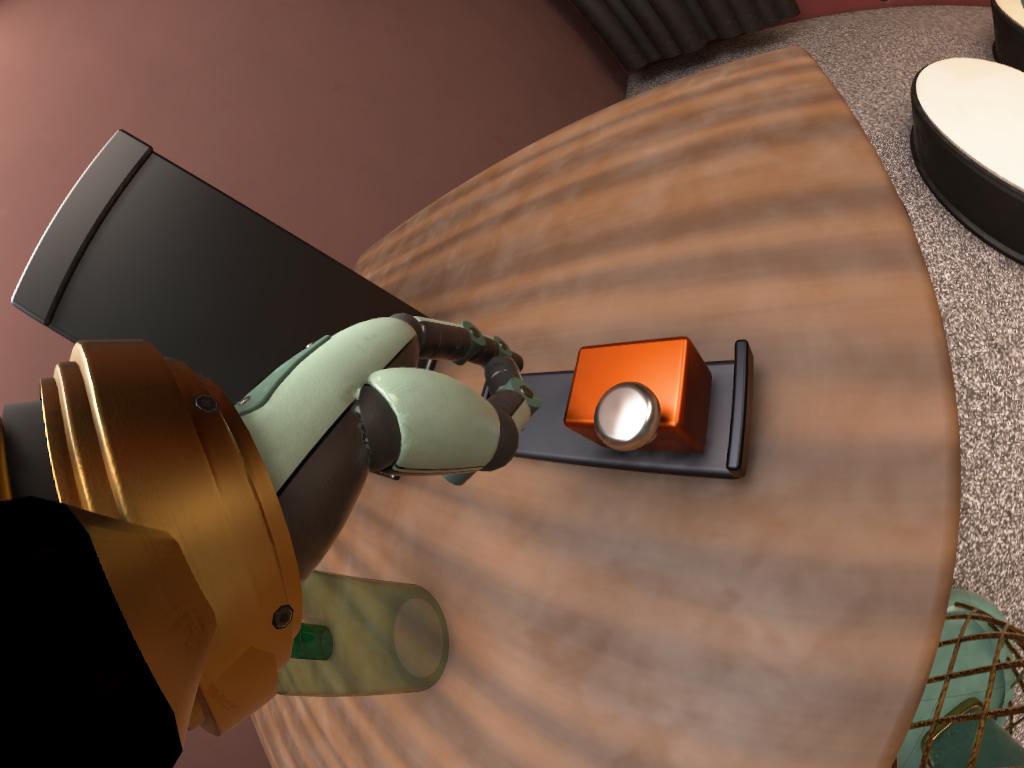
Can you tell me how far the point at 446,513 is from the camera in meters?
0.243

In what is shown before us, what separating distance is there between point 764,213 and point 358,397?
21.4cm

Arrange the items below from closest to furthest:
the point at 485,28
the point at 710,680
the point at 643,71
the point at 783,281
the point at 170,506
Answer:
the point at 170,506 → the point at 710,680 → the point at 783,281 → the point at 485,28 → the point at 643,71

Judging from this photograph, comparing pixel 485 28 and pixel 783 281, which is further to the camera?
pixel 485 28

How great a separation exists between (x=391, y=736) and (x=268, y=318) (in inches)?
12.24

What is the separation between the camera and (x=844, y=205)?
0.132 meters

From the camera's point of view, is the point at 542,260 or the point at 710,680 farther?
the point at 542,260

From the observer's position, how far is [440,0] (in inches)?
35.74

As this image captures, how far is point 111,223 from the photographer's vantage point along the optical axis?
0.452ft

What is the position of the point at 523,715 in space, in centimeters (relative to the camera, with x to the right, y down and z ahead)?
(0.6, 16.6, 14.5)

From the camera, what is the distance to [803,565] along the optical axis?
0.102 m

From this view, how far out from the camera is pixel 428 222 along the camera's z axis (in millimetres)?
506

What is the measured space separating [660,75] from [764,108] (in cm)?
248.7

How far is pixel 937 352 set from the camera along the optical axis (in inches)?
3.40

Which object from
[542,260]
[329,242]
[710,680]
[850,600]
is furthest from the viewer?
[329,242]

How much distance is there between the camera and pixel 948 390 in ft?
0.262

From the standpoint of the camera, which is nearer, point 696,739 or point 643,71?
point 696,739

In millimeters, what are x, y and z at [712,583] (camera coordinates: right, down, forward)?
(78, 78, 124)

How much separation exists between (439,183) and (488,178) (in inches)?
23.81

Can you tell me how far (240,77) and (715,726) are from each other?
1.156 metres

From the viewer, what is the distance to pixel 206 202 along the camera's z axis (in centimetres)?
18.8

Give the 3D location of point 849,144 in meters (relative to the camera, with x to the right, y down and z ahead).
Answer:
(0.197, -0.140, 0.133)

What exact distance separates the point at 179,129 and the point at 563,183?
31.76 inches
